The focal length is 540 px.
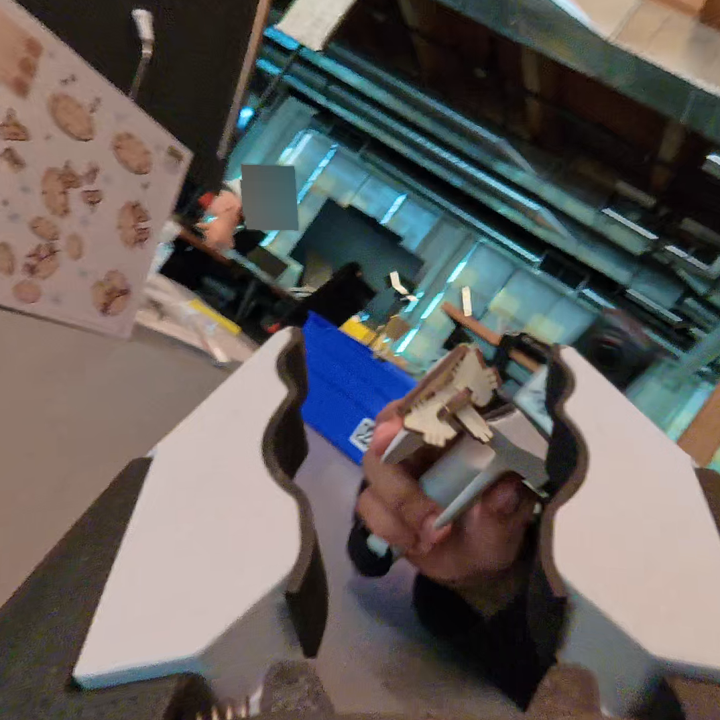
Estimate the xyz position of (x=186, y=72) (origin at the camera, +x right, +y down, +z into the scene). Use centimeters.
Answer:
(-14.1, -24.1, 50.1)

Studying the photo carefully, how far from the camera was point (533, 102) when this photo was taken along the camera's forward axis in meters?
4.430

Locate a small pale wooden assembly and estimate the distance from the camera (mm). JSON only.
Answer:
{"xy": [450, 405], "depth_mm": 160}

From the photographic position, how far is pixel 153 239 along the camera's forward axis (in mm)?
483

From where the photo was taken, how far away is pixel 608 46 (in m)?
2.603

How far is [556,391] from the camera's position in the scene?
12.0cm

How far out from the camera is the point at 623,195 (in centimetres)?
456.0

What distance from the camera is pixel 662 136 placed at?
3645 mm

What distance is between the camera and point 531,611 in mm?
77

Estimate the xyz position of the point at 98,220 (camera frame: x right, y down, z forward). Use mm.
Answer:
(-184, -99, 432)

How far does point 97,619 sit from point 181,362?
18.77 inches

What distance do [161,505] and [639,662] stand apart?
7.0cm

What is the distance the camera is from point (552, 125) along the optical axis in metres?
4.571
